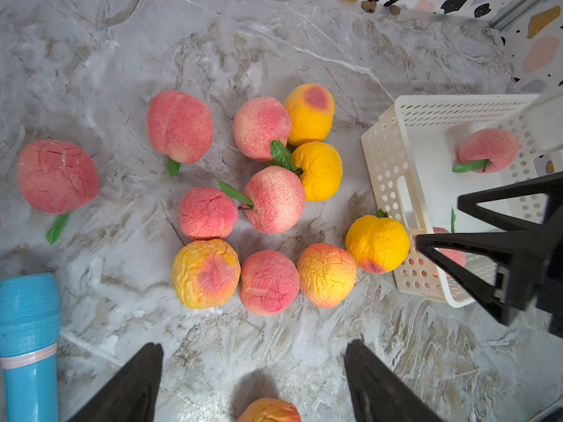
**After a left-right flip of the picture, where would the pink peach at (270, 280) sit relative to the pink-red peach at (179, 116): left or right?**
left

**Is pulling the pink peach at (270, 280) to the left in the photo a way to move it away from the pink-red peach at (179, 116)?**
no

